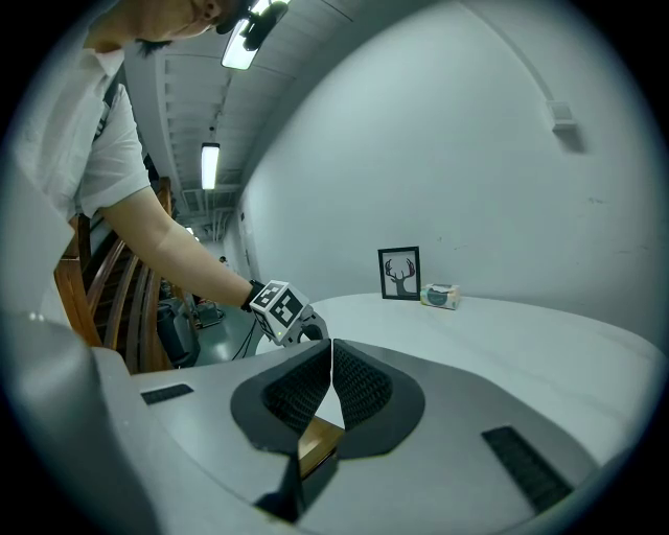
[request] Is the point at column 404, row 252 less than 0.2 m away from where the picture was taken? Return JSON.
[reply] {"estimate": false}
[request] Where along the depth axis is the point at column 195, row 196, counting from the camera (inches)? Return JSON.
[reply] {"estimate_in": 99.0}
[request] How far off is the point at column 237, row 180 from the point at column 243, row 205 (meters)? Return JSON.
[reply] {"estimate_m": 0.526}
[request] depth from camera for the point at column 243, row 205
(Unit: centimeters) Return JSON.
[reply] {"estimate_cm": 262.2}
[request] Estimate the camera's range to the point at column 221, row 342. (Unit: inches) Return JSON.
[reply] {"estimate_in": 68.0}
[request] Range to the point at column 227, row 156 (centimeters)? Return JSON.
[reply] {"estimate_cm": 187.4}
